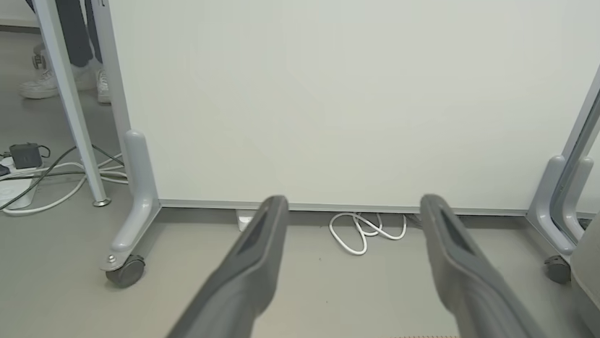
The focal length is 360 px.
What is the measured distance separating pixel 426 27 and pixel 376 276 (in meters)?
0.521

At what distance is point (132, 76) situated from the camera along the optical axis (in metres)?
0.734

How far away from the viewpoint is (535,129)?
0.729 meters

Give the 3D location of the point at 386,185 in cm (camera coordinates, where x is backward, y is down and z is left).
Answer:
(-82.1, 3.9, -20.6)

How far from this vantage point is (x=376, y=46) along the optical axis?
2.202ft

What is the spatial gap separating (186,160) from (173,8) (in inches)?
11.94

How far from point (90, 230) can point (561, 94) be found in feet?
3.648

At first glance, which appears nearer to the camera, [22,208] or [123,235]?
[123,235]

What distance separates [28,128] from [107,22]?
3.084ft

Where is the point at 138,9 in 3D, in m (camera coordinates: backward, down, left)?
(-0.676, -0.278, 0.278)

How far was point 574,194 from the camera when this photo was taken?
0.797 meters

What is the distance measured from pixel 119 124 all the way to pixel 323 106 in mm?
414

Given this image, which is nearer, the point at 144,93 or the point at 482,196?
the point at 144,93

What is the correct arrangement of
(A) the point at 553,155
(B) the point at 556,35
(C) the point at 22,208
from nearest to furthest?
(B) the point at 556,35
(A) the point at 553,155
(C) the point at 22,208

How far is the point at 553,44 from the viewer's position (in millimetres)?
639

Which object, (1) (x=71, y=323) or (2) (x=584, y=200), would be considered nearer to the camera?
(1) (x=71, y=323)

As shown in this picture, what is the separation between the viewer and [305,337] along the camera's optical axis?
2.065 feet

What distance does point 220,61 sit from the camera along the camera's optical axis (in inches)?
27.91

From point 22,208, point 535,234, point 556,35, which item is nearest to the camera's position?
point 556,35

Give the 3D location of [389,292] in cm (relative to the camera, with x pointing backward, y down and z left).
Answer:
(-71.2, 25.9, -18.6)

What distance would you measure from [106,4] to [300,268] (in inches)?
24.10

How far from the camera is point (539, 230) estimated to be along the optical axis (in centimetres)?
79.1

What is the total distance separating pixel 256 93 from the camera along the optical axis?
2.407ft
